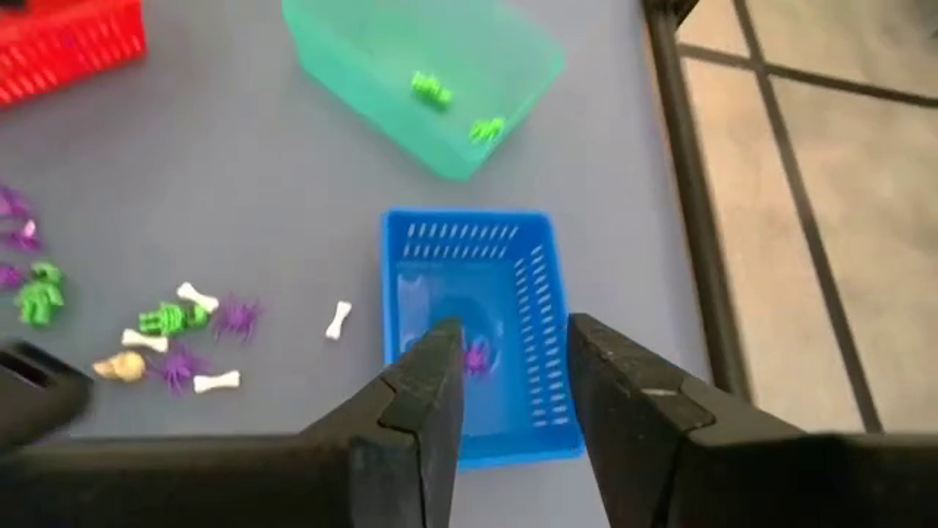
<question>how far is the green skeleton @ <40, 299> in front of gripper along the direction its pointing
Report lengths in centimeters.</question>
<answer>15 centimeters</answer>
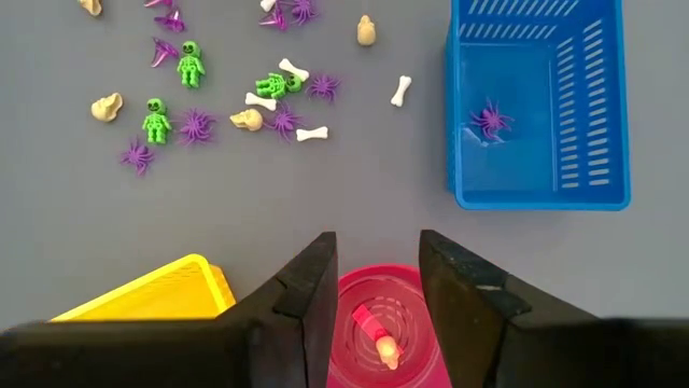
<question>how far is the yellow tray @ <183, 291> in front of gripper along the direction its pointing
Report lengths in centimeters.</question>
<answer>13 centimeters</answer>
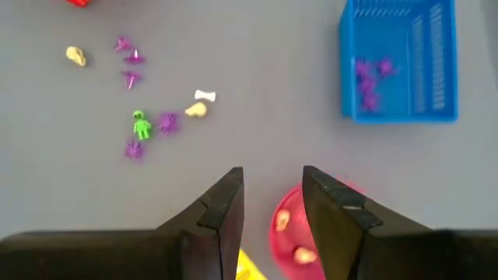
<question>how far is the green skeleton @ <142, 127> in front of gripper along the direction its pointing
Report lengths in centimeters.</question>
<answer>19 centimeters</answer>
